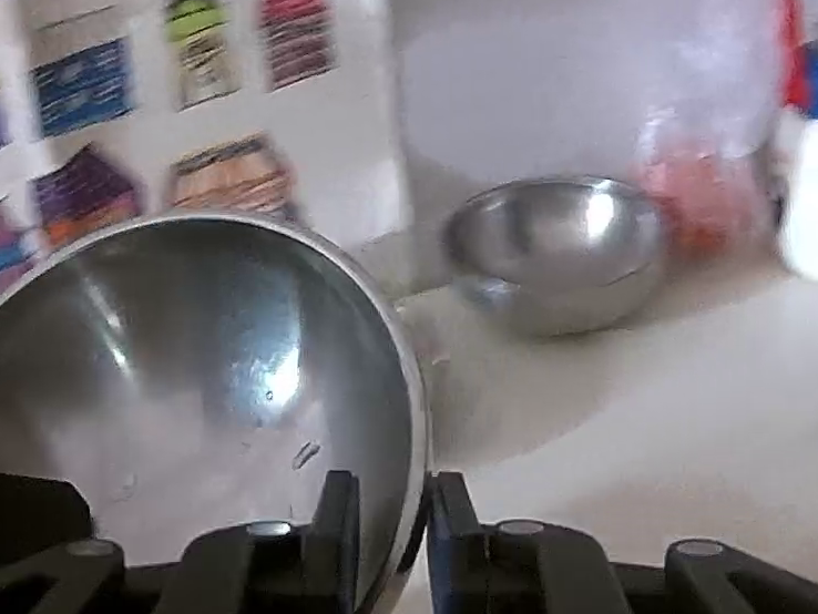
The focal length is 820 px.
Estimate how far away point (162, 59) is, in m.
0.411
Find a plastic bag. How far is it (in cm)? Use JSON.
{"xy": [702, 142], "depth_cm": 41.9}
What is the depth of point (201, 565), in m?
0.087
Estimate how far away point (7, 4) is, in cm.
37.1
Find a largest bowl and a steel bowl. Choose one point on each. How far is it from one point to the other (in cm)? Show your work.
Largest bowl: at (185, 367), depth ≈ 19.6 cm
Steel bowl: at (554, 257), depth ≈ 46.5 cm
Difference across the image ≈ 14.9 cm
Depth difference = 46.5 - 19.6 = 26.9 cm
Distance = √(difference across the image² + depth difference²) = √(14.9² + 26.9²) = 30.8 cm
